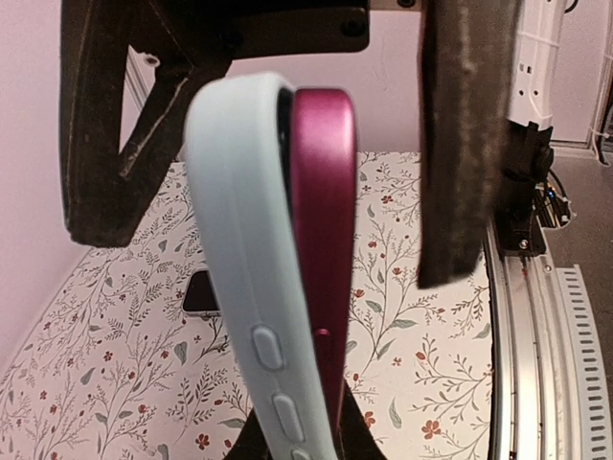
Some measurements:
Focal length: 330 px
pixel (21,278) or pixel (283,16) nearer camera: pixel (283,16)
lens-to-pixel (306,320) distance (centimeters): 4.1
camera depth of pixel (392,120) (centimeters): 60.9
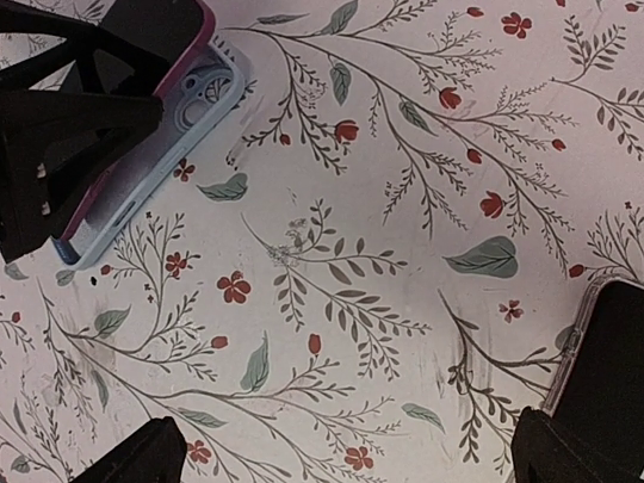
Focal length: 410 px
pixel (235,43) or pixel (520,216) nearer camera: pixel (520,216)
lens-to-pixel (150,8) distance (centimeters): 15.4
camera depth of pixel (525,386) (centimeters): 16.6
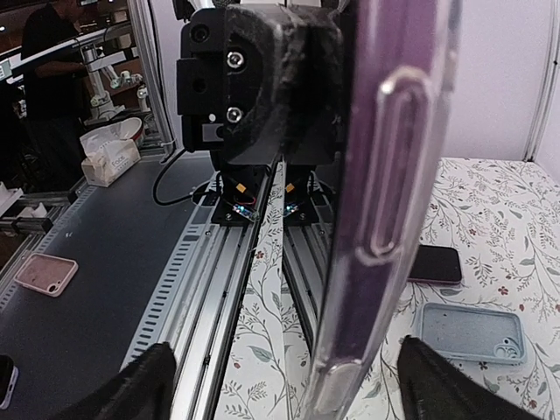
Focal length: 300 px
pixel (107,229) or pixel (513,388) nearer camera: pixel (513,388)
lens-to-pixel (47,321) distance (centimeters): 35.9
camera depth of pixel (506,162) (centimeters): 60.7
